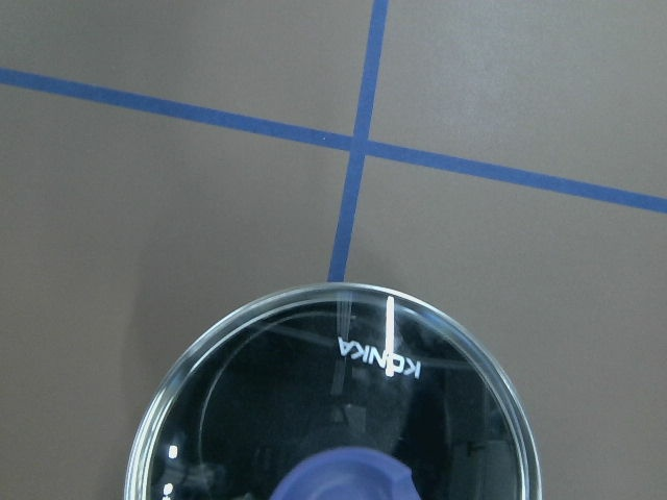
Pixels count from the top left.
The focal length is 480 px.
<question>Guess how far point (460,142) is from the lens. Round it.</question>
<answer>32 cm</answer>
<question>I want to know how far point (357,70) is from the camera. Round it.</question>
<answer>32 cm</answer>
<question>camera to point (652,451) distance pls
Round it.</question>
<answer>31 cm</answer>
<question>Report the point-to-point distance between point (646,401) and point (137,267). Round it.</question>
<answer>33 cm</answer>
<question>quick q: point (122,276) under 10 cm from the cam? Return a boolean.</question>
<answer>false</answer>
<question>How far does point (460,142) sit from point (122,276)? Round it.</question>
<answer>23 cm</answer>
<question>Say the depth of point (613,177). Round it.</question>
<answer>32 cm</answer>
<question>please estimate depth for point (137,267)
Round it.</question>
<answer>30 cm</answer>
